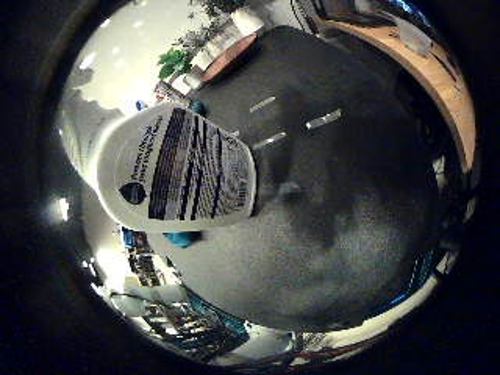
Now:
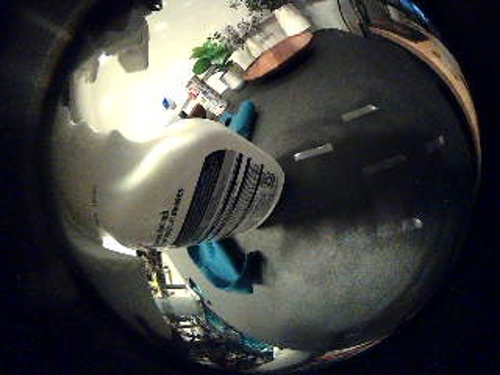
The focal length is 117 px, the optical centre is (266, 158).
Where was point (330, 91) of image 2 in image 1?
[252, 88]
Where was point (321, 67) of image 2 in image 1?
[255, 67]
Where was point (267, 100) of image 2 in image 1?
[214, 99]
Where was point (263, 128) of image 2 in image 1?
hidden
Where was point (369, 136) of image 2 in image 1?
[264, 121]
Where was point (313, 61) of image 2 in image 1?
[253, 61]
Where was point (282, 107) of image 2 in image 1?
[220, 104]
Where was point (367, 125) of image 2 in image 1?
[265, 113]
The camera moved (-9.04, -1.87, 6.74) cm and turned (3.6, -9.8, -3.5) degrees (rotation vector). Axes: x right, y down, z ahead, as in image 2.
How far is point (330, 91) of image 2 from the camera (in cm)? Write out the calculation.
Match in image 1: (252, 88)
Lens distortion: too large to triangulate
Depth by eye ≈ 16.6 cm
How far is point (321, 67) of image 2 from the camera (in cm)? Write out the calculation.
Match in image 1: (255, 67)
Lens distortion: too large to triangulate
Depth by eye ≈ 20.3 cm
